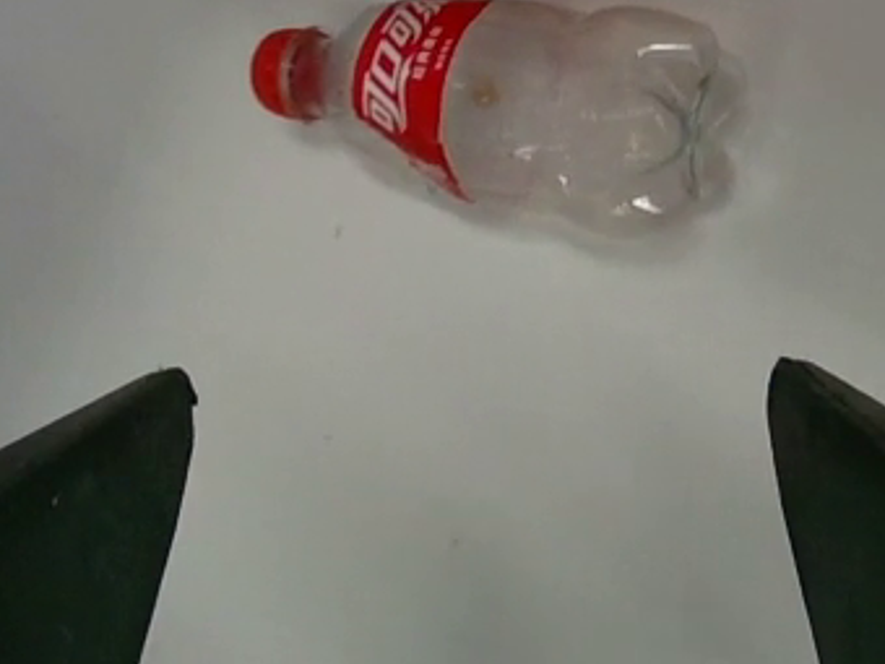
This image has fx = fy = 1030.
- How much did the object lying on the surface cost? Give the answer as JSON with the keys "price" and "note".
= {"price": null, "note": "The photo doesn't show what it cost, so I can't tell."}
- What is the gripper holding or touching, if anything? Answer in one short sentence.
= The gripper isn't holding anything; the space between its fingers is empty.
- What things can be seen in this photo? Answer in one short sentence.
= A clear plastic bottle with a red cap and red label lies on a pale surface, with two dark gripper fingers at the edges.
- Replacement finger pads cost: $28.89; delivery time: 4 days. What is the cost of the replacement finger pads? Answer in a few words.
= $28.89
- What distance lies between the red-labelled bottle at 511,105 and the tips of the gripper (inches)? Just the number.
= 5.9
